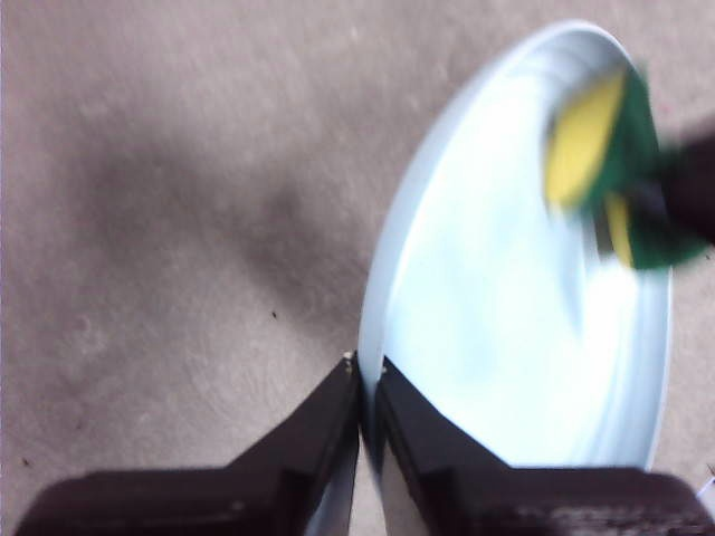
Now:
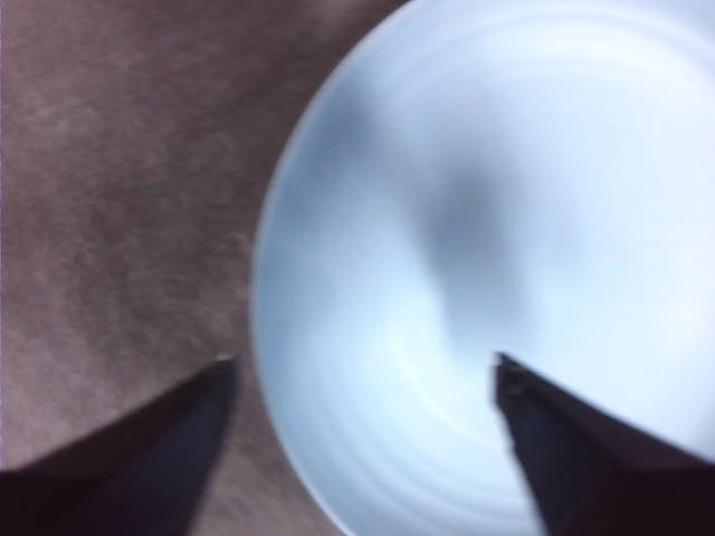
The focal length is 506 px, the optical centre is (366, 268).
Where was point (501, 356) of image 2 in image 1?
on the gripper
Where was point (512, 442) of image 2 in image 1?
on the gripper
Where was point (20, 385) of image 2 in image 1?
out of view
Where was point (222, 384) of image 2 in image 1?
on the gripper
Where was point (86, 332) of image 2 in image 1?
out of view
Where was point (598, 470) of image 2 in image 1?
on the gripper
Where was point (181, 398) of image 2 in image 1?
on the gripper
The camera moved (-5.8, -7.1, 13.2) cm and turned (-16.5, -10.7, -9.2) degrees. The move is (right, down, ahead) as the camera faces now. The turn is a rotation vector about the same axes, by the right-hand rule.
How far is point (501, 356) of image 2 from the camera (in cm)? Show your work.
In image 1: it moves with the camera, so can't triangulate
Depth by eye ≈ 13.6 cm
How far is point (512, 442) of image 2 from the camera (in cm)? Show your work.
In image 1: it moves with the camera, so can't triangulate
Depth by eye ≈ 12.3 cm
